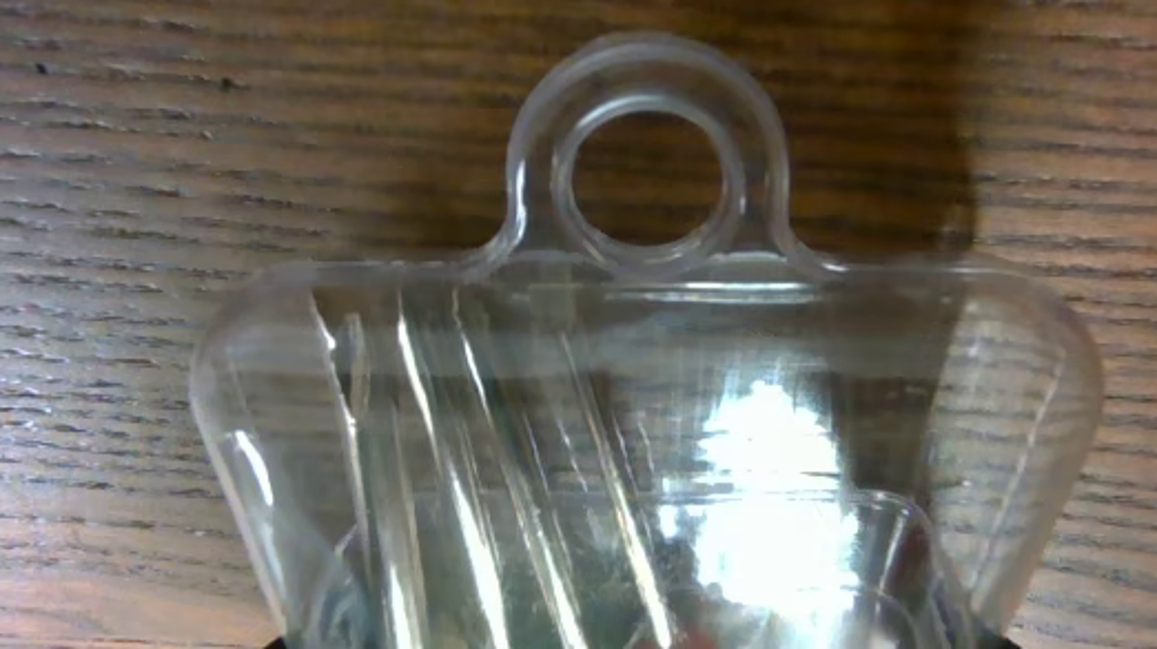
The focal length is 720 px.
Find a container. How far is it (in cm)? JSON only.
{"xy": [648, 483], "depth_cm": 8.0}
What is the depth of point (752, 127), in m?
0.06
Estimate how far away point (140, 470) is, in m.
0.09
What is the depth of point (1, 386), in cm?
7.9
